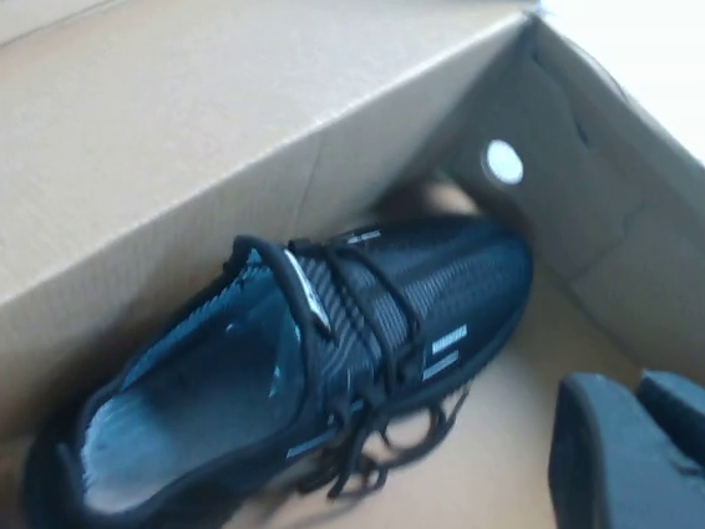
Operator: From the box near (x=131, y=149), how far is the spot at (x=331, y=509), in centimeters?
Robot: Approx. 18.3 cm
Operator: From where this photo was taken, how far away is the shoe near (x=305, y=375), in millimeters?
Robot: Approx. 289 mm
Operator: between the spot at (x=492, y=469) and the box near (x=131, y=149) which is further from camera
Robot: The spot at (x=492, y=469)
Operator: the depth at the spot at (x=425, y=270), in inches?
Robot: Approx. 13.7 in
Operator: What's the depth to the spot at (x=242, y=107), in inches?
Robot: Approx. 12.3 in
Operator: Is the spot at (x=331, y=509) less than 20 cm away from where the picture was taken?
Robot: No
